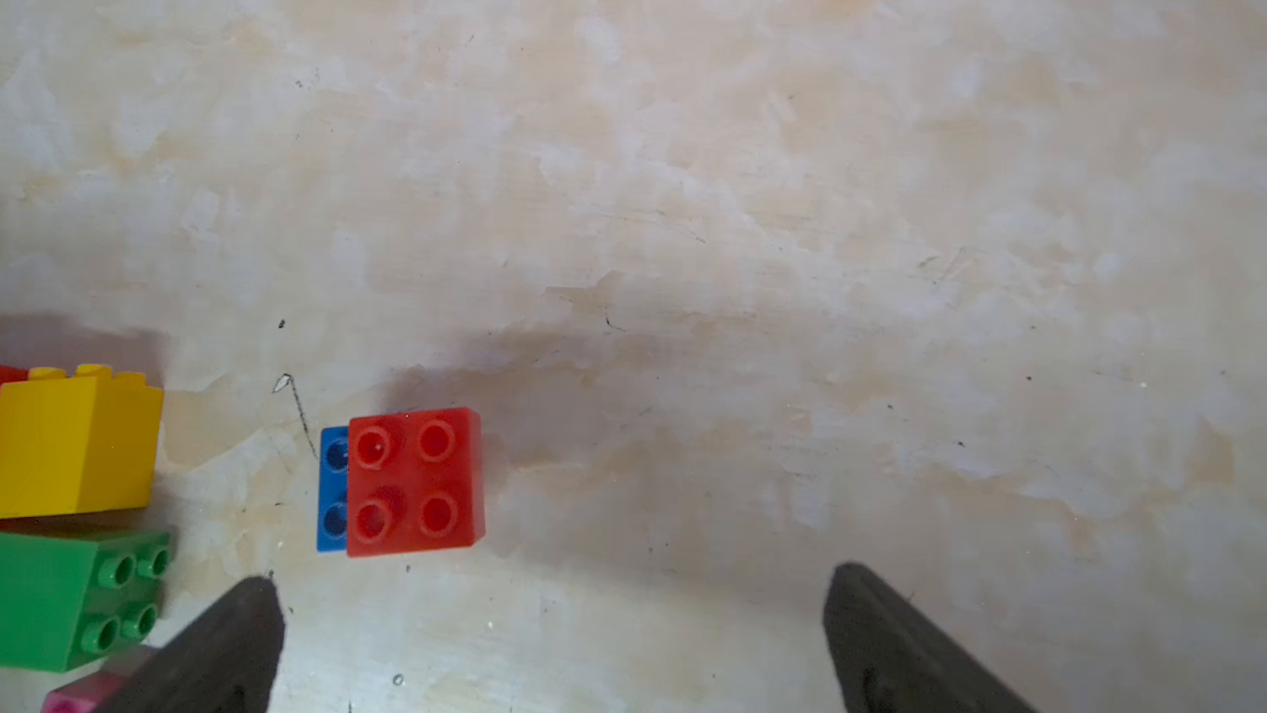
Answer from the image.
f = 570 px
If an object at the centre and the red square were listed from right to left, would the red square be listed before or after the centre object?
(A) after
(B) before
A

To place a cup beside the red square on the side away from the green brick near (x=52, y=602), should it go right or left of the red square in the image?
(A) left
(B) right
B

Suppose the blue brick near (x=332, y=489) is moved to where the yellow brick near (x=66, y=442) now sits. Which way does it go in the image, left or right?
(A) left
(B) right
A

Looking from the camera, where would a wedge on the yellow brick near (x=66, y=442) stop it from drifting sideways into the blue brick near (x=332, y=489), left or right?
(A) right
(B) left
A

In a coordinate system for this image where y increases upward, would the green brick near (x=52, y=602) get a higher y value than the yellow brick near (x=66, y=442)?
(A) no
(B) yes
A

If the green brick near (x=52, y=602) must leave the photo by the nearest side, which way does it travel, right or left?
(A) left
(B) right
A

